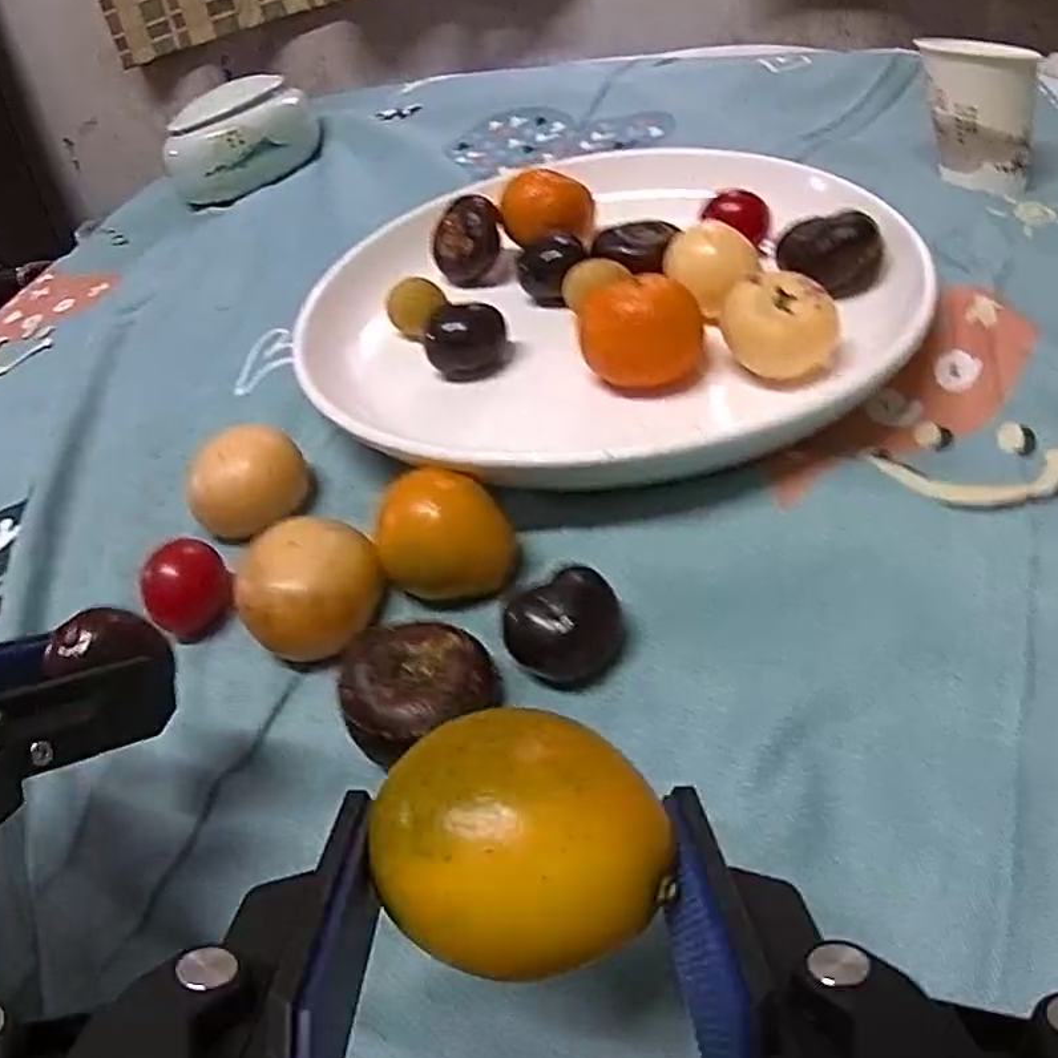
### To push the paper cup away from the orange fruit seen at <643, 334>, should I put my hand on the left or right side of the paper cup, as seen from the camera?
left

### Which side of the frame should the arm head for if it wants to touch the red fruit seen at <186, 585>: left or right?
left

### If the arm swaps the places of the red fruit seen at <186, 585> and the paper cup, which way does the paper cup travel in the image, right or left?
left

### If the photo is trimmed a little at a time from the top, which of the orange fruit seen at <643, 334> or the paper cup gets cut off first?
the paper cup

